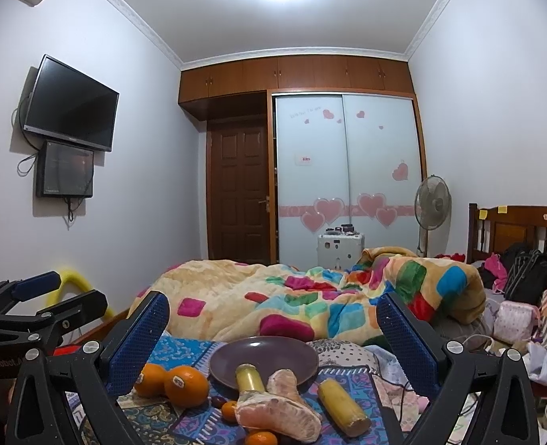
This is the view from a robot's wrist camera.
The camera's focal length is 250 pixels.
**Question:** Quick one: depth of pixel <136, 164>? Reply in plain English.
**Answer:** Pixel <136, 164> lies at roughly 1758 mm from the camera.

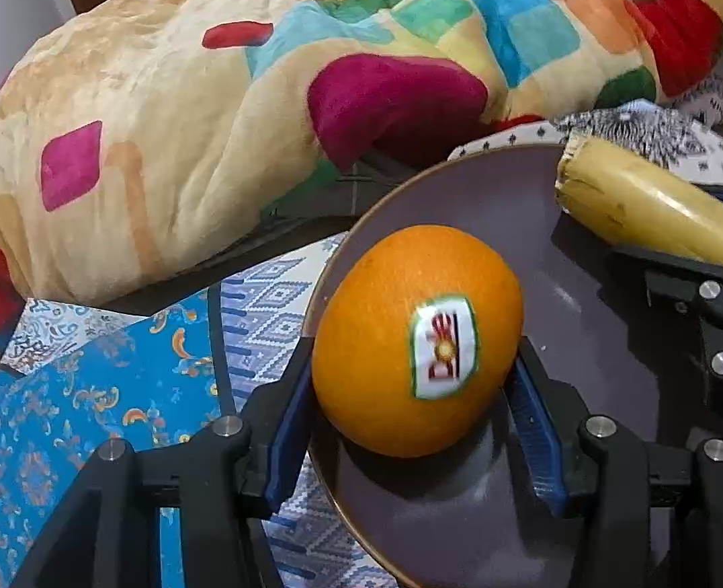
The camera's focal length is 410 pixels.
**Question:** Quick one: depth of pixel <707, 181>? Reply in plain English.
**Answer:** Pixel <707, 181> lies at roughly 156 mm from the camera.

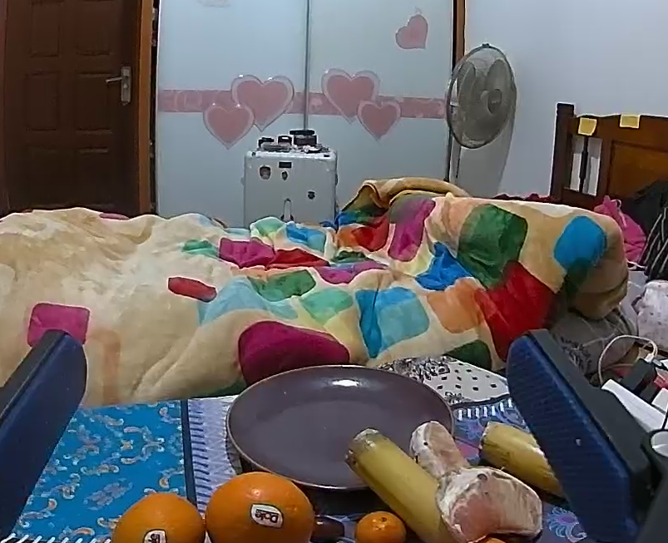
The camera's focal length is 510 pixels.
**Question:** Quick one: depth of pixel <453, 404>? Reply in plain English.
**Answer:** Pixel <453, 404> lies at roughly 478 mm from the camera.

